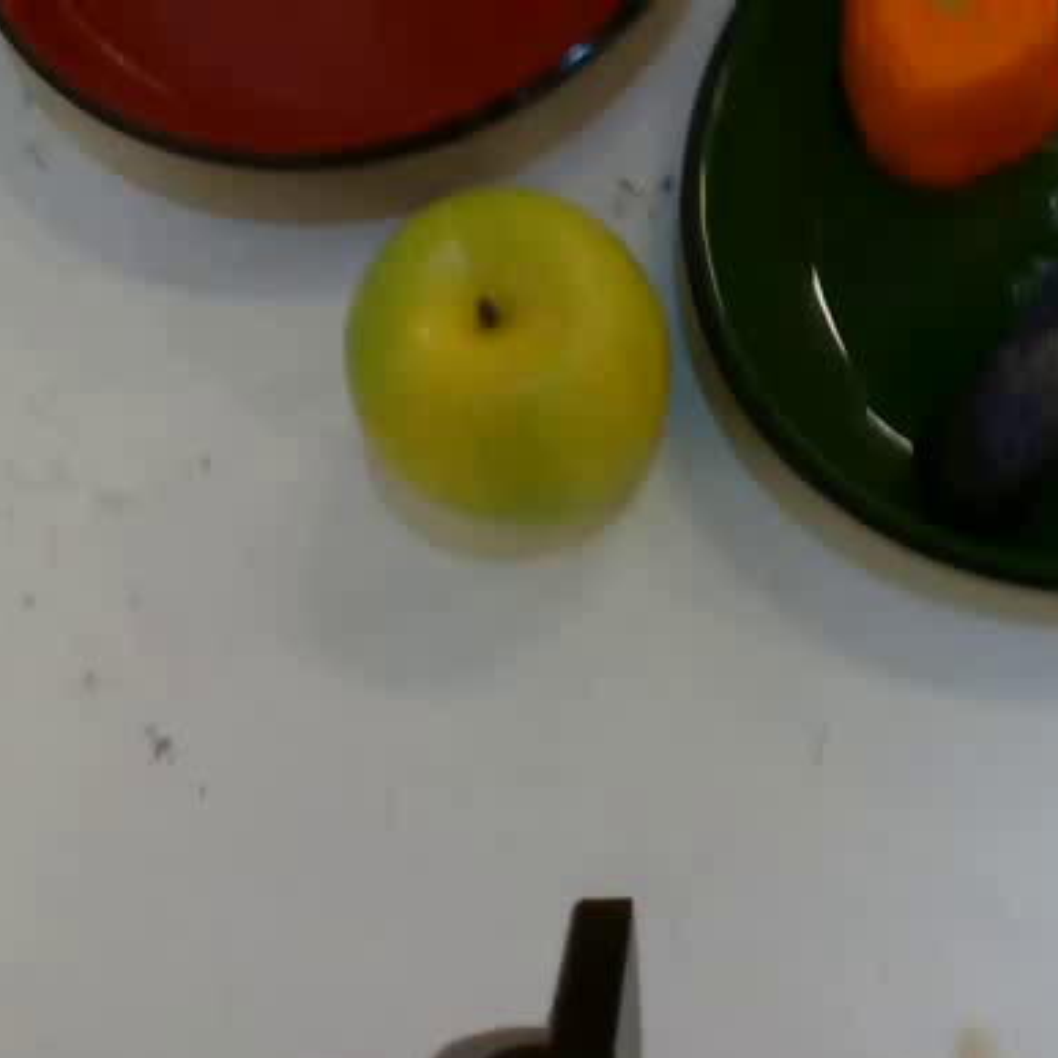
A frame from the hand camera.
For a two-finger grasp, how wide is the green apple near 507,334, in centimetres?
8.0 cm
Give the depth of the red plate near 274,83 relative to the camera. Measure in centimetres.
49.8 cm
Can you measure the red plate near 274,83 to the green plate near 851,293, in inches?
7.4 in
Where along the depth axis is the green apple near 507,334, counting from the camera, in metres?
0.404 m
